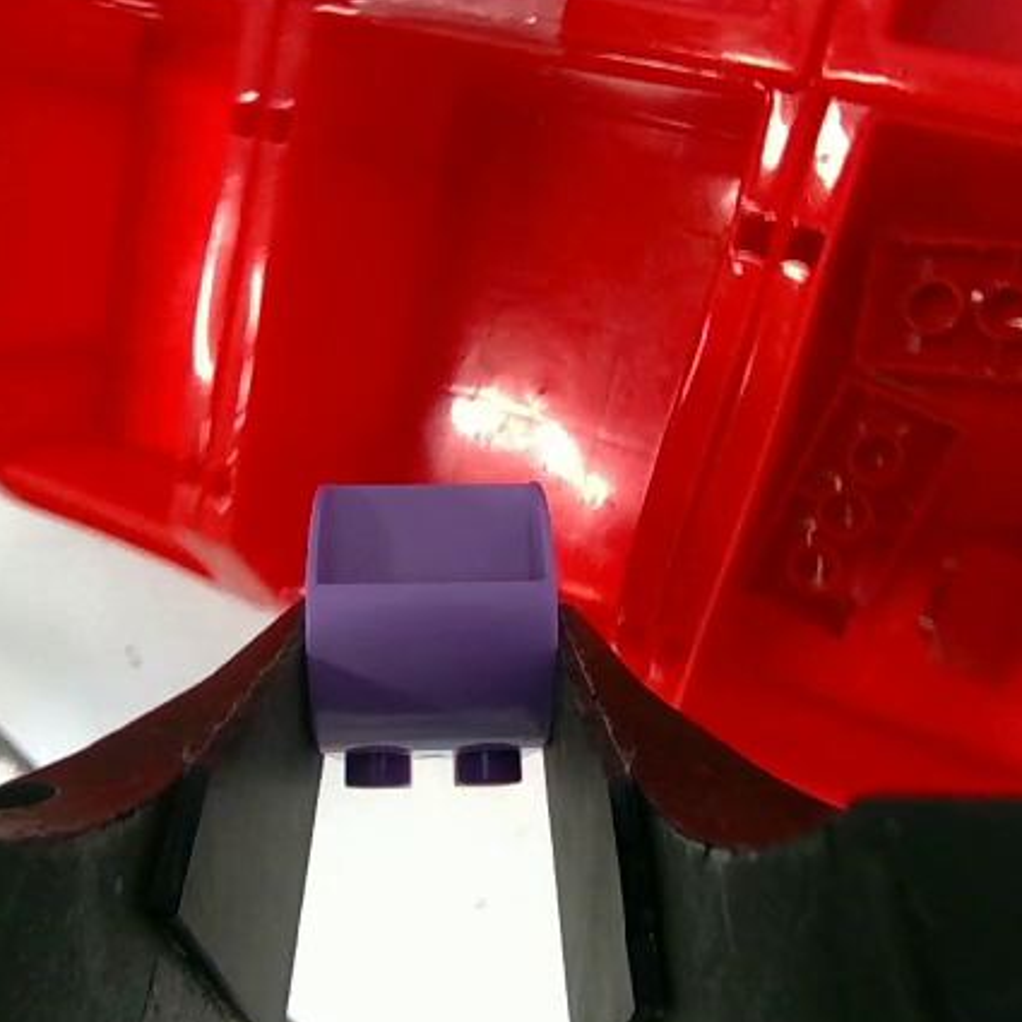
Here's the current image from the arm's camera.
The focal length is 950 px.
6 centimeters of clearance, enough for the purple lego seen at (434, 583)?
Yes.

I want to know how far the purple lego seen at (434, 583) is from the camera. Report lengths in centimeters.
That's 12.5 centimeters.

